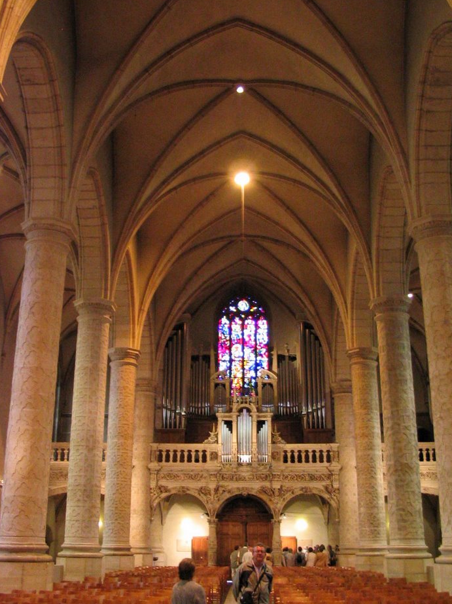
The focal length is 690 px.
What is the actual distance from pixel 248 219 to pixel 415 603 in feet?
57.4

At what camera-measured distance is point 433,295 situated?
12.3m

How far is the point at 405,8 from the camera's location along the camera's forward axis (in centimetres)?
1403

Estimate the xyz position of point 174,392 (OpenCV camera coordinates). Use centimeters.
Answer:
(-210, 368, 2819)

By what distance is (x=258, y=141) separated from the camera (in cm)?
1914

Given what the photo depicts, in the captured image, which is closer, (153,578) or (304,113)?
(153,578)

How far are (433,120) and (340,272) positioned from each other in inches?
346

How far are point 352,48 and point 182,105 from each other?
5043 mm

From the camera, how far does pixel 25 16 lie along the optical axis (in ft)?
31.8

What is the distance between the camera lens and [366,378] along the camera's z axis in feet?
70.5

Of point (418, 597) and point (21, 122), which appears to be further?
point (21, 122)

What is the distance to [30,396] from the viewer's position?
1176cm

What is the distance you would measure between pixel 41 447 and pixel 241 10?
388 inches

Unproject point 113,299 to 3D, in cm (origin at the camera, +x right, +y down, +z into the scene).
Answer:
(-294, -8, 1812)

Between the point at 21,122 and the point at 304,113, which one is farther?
the point at 304,113

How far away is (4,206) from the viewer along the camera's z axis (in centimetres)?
2052

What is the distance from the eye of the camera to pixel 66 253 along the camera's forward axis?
13205 mm

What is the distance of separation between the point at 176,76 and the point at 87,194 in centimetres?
368

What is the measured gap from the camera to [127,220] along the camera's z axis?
18.4 meters

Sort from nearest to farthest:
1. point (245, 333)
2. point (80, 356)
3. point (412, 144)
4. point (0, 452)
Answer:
point (412, 144) → point (80, 356) → point (0, 452) → point (245, 333)

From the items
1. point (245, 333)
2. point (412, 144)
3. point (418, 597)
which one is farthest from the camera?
point (245, 333)

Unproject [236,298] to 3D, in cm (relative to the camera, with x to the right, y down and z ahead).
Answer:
(47, -16, 3086)

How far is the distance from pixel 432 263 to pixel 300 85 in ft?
20.3
